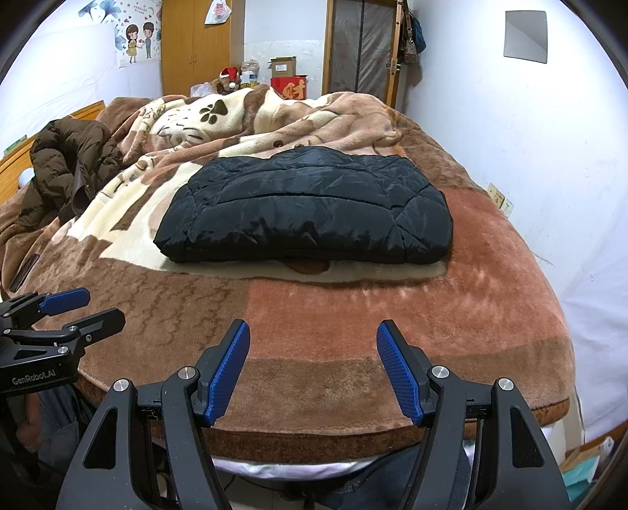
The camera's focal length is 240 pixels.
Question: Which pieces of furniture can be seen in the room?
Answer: A bed and a wooden cabinet

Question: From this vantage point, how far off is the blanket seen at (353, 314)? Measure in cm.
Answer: 31.2

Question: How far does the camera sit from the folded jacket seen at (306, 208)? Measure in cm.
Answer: 32.9

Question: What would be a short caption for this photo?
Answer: Robot grippers facing a bed

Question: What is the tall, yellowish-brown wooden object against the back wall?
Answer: It is a wooden cabinet or wardrobe.

